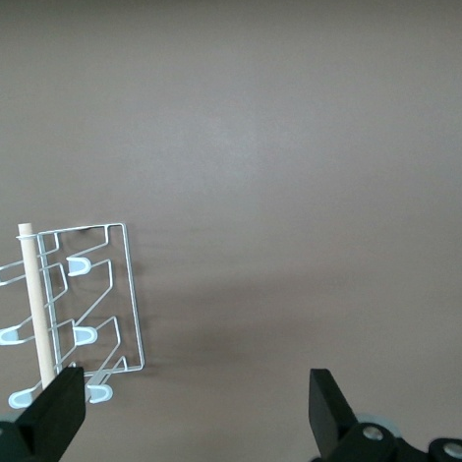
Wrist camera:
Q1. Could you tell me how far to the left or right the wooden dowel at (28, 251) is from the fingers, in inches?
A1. 7.8 in left

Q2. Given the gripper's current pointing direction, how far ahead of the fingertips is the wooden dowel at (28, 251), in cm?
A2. 24.2 cm

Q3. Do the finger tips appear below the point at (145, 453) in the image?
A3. no

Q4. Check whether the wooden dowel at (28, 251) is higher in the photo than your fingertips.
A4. yes

